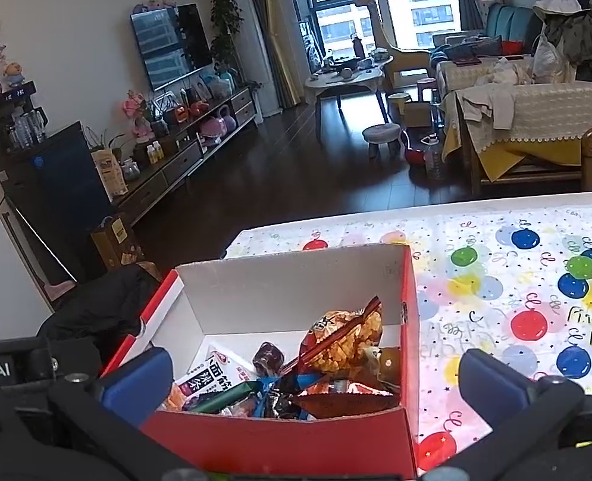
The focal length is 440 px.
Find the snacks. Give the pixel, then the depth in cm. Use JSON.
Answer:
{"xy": [317, 362], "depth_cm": 39.3}

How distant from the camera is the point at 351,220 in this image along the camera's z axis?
29.15 inches

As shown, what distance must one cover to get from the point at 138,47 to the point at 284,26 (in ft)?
6.518

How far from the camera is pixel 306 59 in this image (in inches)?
188.14

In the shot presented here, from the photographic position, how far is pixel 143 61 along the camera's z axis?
3269mm

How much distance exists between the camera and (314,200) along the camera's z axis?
8.771 feet

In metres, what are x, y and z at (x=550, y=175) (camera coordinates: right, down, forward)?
(1.247, -0.325, 1.913)

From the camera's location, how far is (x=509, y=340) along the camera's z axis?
16.61 inches

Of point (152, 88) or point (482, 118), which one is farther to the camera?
point (152, 88)

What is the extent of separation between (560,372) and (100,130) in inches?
121.06

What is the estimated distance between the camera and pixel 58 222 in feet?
6.827

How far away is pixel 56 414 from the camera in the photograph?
75 millimetres

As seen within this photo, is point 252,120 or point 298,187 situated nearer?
point 298,187

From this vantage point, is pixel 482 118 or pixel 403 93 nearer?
pixel 482 118

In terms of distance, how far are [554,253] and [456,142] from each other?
5.566 feet

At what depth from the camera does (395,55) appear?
4.276 m

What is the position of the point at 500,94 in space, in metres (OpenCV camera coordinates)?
(0.919, -0.666, 1.784)

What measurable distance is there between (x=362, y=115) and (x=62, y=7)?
8.904 feet
